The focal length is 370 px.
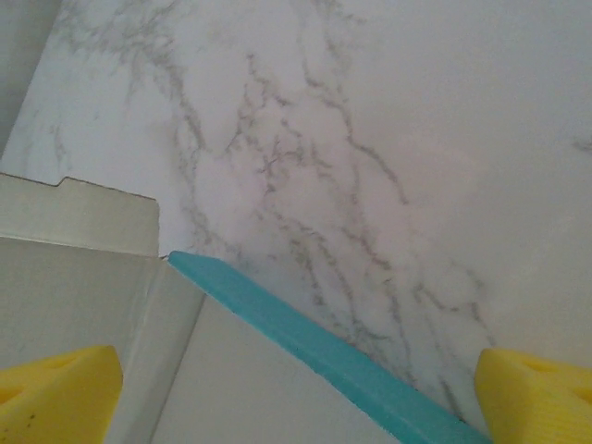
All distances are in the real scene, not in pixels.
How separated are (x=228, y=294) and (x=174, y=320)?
0.197 feet

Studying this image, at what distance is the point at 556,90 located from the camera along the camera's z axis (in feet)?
0.332

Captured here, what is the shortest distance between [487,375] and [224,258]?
11.9cm

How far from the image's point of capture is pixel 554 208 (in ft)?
0.317

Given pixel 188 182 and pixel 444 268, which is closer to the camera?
pixel 444 268

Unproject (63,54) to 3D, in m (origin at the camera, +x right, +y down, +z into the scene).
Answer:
(-0.254, -0.187, 0.394)

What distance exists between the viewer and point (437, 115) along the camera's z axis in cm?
12.1

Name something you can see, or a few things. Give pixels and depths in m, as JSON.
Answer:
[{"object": "turquoise wall", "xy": [305, 345], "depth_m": 0.107}, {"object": "off-white floor", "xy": [251, 383], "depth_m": 0.149}]

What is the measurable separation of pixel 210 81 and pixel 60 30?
337 mm

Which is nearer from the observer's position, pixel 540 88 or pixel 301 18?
pixel 540 88

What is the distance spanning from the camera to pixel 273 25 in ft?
0.599

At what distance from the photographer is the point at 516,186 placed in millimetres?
103

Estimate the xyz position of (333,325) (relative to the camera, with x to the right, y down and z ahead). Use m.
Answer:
(0.014, 0.036, 0.131)

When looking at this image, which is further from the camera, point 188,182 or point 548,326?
point 188,182

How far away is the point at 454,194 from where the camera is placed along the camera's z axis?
0.371 ft

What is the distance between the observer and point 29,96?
1.471 feet

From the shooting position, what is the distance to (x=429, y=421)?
0.302 ft

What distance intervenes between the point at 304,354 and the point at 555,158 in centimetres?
8.8
